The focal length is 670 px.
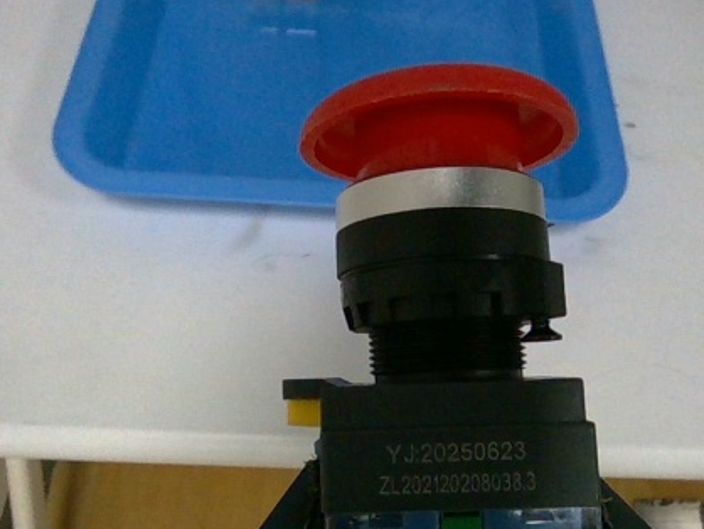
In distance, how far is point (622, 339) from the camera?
11.99 inches

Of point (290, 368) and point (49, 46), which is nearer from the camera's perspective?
point (290, 368)

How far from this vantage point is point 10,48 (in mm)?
386

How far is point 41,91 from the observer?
37.0cm

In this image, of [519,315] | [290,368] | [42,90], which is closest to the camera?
[519,315]

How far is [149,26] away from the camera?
380 millimetres

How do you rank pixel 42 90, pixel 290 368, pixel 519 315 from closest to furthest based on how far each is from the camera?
pixel 519 315 → pixel 290 368 → pixel 42 90

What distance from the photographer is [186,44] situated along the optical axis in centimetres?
38.8

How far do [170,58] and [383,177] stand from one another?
1.092ft

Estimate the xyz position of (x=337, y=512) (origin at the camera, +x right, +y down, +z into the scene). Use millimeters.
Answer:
(-2, 28, 73)

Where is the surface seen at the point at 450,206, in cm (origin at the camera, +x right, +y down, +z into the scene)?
(1.1, -0.7, 7.8)

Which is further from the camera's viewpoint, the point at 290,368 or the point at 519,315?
the point at 290,368

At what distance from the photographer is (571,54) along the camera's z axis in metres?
0.369

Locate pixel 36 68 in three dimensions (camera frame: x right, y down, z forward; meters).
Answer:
(-0.170, -0.105, 0.379)

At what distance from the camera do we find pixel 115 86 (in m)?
0.341

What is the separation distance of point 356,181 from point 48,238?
0.273 meters

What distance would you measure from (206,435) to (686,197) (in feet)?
0.892

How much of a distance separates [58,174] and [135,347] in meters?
0.106

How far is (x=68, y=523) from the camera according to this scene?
1011mm

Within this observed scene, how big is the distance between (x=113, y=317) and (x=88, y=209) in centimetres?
6.2

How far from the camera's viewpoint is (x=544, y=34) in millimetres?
401

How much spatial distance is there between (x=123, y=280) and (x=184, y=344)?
44 millimetres

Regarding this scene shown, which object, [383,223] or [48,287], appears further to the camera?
[48,287]
